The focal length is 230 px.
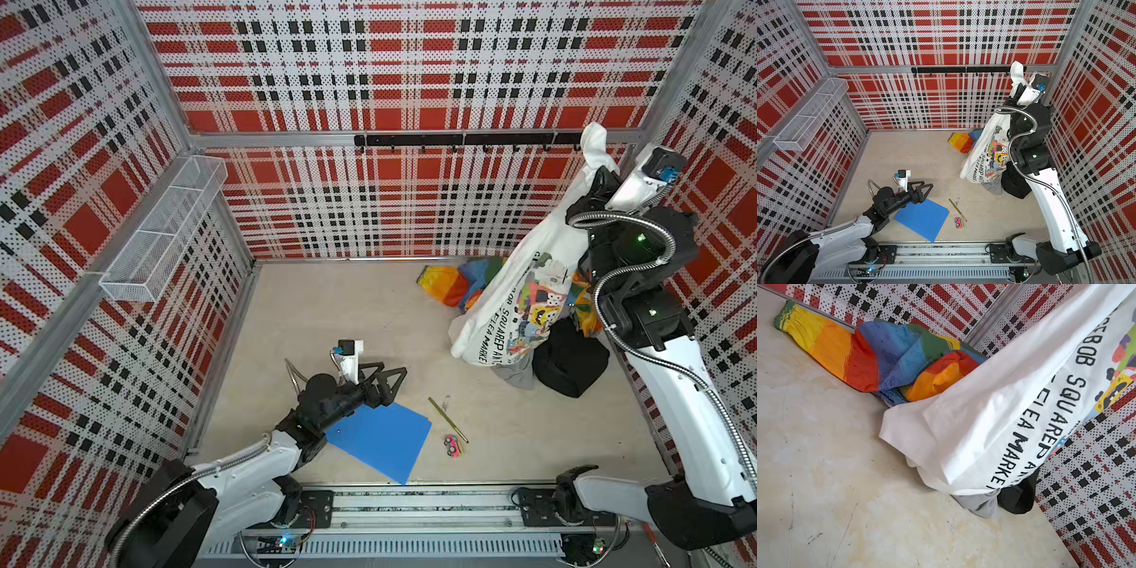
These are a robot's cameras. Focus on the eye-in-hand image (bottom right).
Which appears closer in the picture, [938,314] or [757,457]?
[757,457]

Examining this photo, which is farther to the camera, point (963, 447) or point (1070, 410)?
point (1070, 410)

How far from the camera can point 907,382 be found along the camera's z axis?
0.419m

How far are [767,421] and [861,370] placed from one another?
213 millimetres

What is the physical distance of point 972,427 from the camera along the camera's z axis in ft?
0.872

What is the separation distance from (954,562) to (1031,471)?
0.525 feet

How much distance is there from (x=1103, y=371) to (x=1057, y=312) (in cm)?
8.7

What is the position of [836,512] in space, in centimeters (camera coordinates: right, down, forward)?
(-12.0, 8.9, 25.1)

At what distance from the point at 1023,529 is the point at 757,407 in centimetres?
51.5

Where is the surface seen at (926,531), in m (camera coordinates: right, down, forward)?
(-0.028, 0.139, 0.319)

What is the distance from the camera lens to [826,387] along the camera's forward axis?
37.1 cm

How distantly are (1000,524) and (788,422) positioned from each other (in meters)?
0.394

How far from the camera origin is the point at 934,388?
36.3cm

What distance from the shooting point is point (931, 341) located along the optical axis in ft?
1.524

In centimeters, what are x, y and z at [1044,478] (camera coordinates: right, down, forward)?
(30.4, 15.3, 70.9)

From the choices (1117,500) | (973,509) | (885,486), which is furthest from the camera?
(1117,500)

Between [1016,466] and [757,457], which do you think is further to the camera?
[1016,466]

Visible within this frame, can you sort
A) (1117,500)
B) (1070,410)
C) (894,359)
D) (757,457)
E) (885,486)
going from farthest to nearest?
(1117,500)
(894,359)
(885,486)
(1070,410)
(757,457)

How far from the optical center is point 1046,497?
702mm

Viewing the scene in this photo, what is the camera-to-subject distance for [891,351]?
0.463 metres

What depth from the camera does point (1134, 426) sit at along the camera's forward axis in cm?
59.3

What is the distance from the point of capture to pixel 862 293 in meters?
0.585

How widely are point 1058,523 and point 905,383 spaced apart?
594mm
